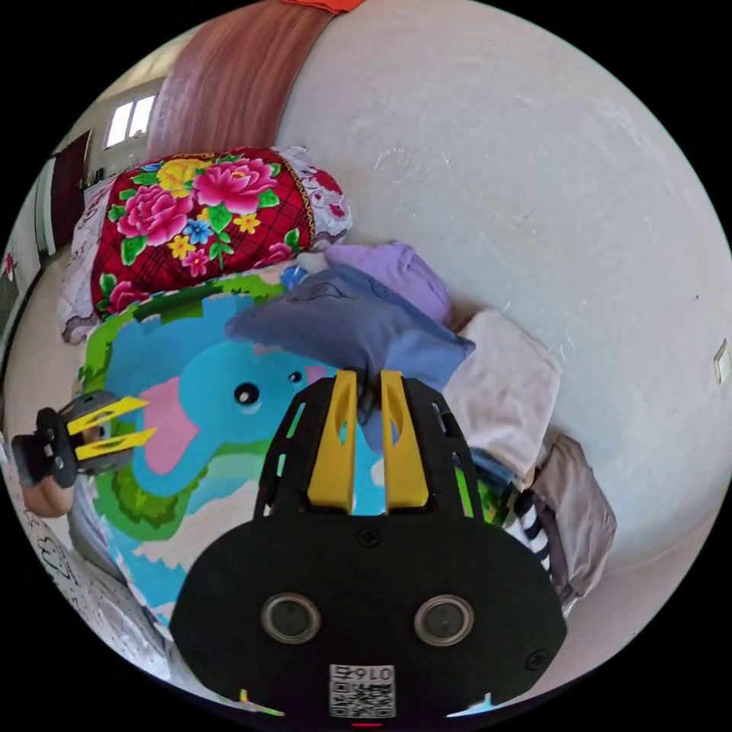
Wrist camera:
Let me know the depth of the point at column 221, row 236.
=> 38.7 centimeters.
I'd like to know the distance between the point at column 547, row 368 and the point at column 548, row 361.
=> Roughly 3.0 centimeters in a straight line.
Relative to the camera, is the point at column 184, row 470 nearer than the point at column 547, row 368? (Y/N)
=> Y
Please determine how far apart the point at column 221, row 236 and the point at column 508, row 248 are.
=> About 68.7 centimeters apart.
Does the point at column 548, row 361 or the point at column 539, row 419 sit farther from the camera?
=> The point at column 548, row 361 sits farther back.
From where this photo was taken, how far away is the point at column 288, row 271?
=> 45.6 centimeters or so.
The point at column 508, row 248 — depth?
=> Roughly 39.0 centimeters from the viewpoint.
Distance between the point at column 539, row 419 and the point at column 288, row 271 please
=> I'd say 61.6 centimeters.
